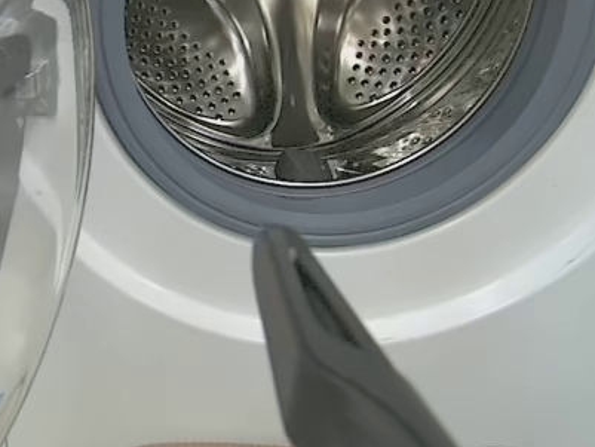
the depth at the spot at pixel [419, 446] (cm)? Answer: 8.1 cm from the camera.
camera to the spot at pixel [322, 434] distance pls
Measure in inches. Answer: Around 3.5 in.
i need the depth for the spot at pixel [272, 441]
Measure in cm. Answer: Close to 60.4 cm.
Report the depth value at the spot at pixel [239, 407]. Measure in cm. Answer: Roughly 58.2 cm from the viewpoint.
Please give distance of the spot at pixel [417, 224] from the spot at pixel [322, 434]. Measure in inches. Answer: About 17.8 in, straight-line.
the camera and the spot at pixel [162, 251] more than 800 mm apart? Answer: nope
